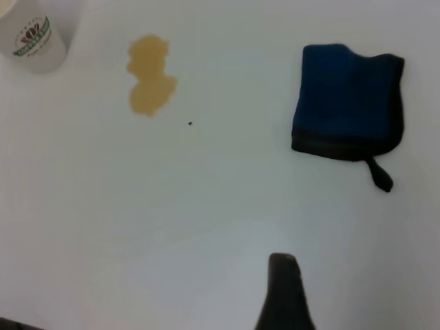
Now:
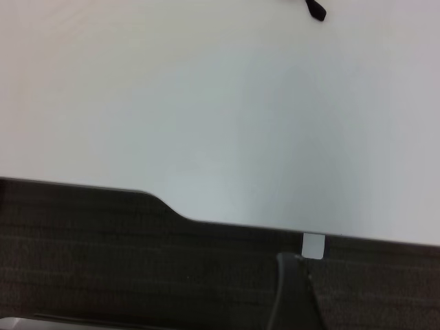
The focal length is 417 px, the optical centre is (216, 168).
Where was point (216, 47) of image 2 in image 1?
[293, 204]
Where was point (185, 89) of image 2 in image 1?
[255, 251]
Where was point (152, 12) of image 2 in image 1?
[225, 158]
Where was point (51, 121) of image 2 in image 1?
[107, 273]
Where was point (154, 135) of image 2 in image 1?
[214, 303]
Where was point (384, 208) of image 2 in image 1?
out of view
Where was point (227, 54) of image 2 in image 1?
[305, 214]
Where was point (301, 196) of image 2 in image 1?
out of view
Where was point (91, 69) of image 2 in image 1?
[155, 217]
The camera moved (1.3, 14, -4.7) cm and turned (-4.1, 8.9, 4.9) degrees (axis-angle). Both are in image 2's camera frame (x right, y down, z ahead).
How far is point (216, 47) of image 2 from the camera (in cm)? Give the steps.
In image 1: (293, 204)
Lens distortion: small
With the camera's turn undone = (293, 204) rotated by (4.1, -8.9, -4.9) degrees = (229, 170)
Disparity in y = 170 − 47 = 123 px
Pixels from centre = 170 − 168 = 2 px
Depth = (focal length × move down − pixels from centre × move ahead) / disparity = (417 × 14 − 2 × (-4.7)) / 123 = (5838 − (-9.4)) / 123 = 5847.4 / 123 = 47.5 cm
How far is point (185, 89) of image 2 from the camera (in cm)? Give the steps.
In image 1: (255, 251)
Lens distortion: small
With the camera's turn undone = (255, 251) rotated by (4.1, -8.9, -4.9) degrees = (196, 219)
Disparity in y = 219 − 89 = 130 px
Pixels from centre = 219 − 168 = 51 px
Depth = (focal length × move down − pixels from centre × move ahead) / disparity = (417 × 14 − 51 × (-4.7)) / 130 = (5838 − (-239.7)) / 130 = 6077.7 / 130 = 46.8 cm
